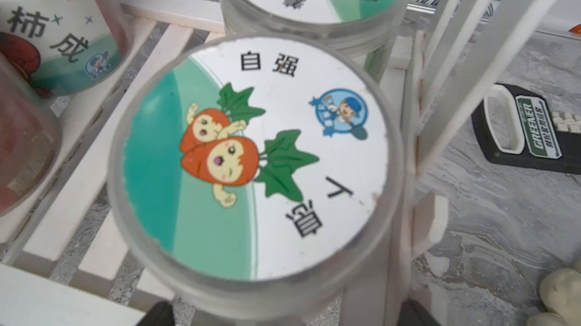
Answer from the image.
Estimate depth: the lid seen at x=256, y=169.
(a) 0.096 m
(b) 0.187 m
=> a
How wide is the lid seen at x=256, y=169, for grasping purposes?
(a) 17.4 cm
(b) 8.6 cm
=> b
